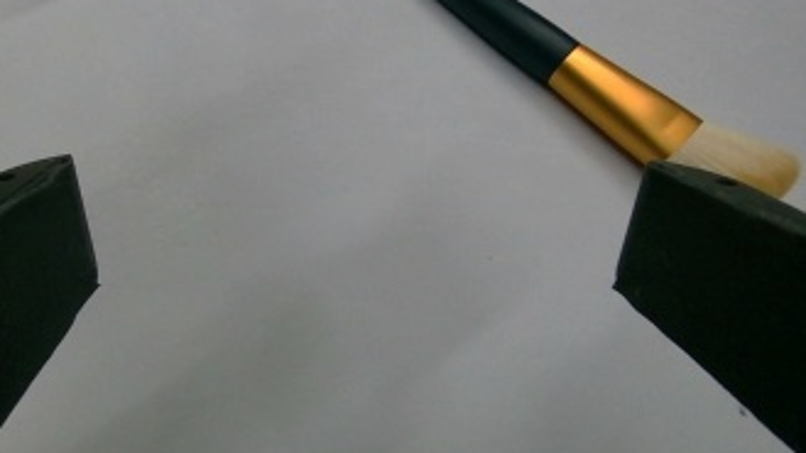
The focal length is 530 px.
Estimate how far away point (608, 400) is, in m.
0.148
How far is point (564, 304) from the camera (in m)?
0.159
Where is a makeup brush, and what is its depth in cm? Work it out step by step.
Position in the image: (652, 126)
Edges: (440, 1), (780, 195)
Size in the image = √((780 - 440)² + (195 - 1)²) = 391 px
Real size ≈ 13.7 cm
Distance = focal length × real size / size in the image = 530 × 13.7 / 391 = 18.6 cm
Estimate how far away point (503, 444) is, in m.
0.141
